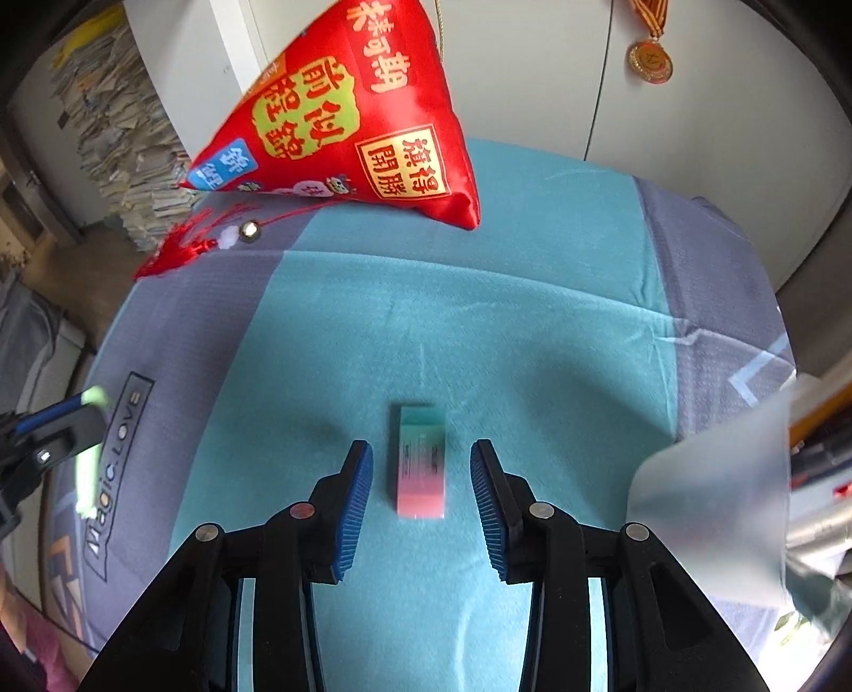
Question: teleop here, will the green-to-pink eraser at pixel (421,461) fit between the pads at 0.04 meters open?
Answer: yes

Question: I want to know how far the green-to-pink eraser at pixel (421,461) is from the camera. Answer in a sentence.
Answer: The z-distance from the camera to the green-to-pink eraser at pixel (421,461) is 0.131 meters.

